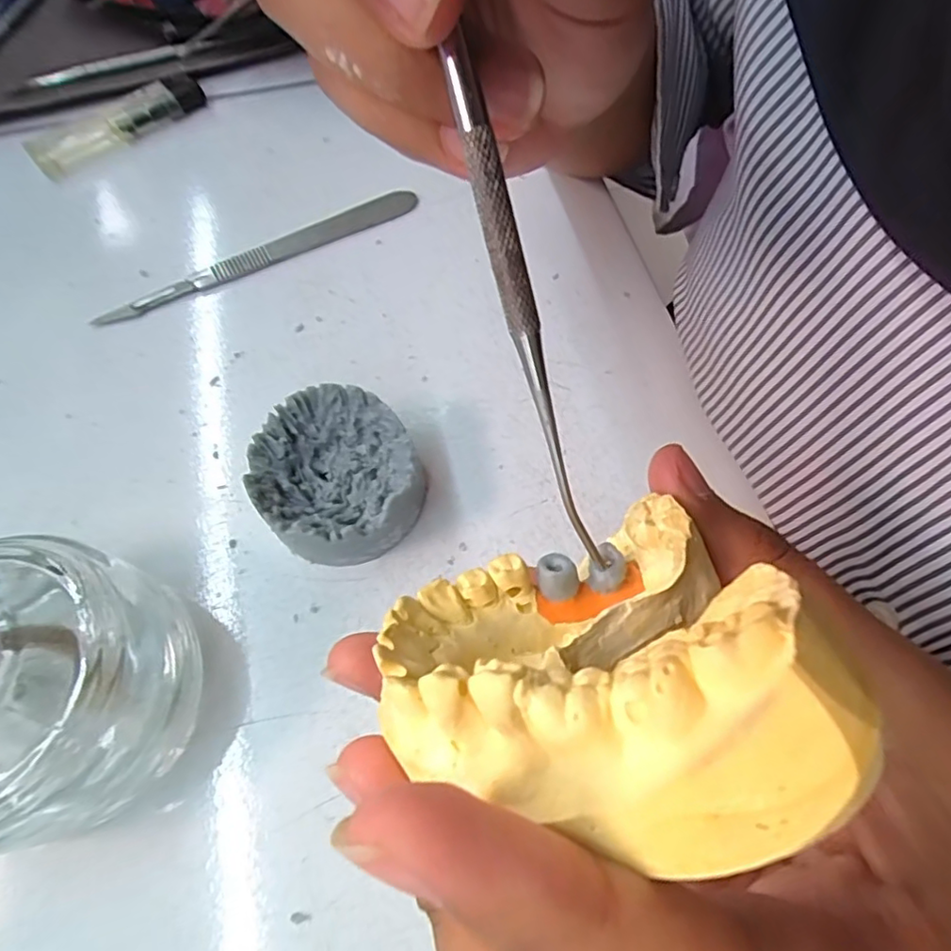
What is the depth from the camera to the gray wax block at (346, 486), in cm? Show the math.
Opposite edges: (243, 479), (427, 480)
Physical size parallel to the image plane ≈ 5.9 cm
Size in the image = √((427 - 243)² + (480 - 479)²) = 184 px
Focal length ≈ 610 px
Depth = focal length · physical size / size in the image = 610 · 5.9 / 184 = 19.6 cm
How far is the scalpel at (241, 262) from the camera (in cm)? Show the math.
Opposite edges: (92, 326), (416, 196)
Physical size parallel to the image plane ≈ 14.6 cm
Size in the image = √((416 - 92)² + (326 - 196)²) = 349 px
Depth = focal length · physical size / size in the image = 610 · 14.6 / 349 = 25.5 cm
